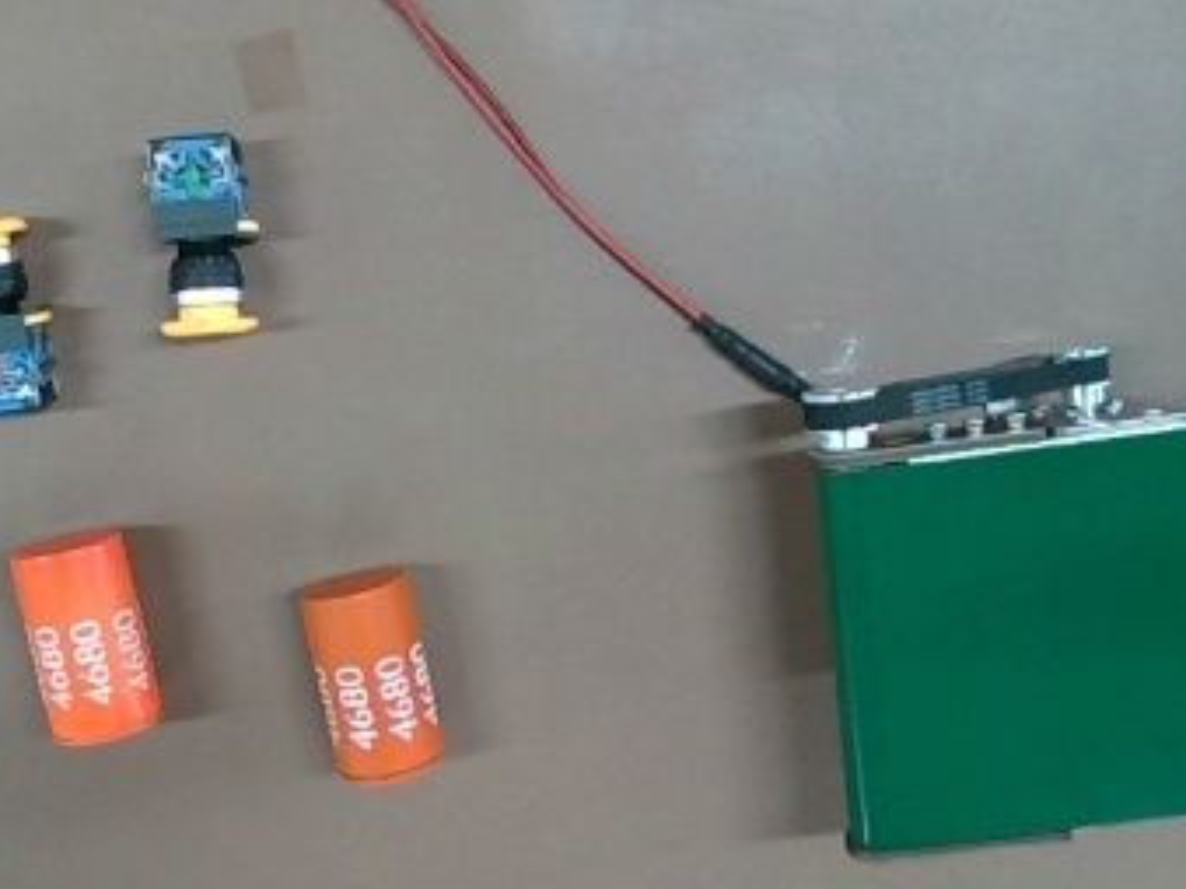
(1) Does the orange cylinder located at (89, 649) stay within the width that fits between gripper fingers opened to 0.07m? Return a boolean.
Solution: true
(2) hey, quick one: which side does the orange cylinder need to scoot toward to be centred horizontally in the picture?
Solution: right
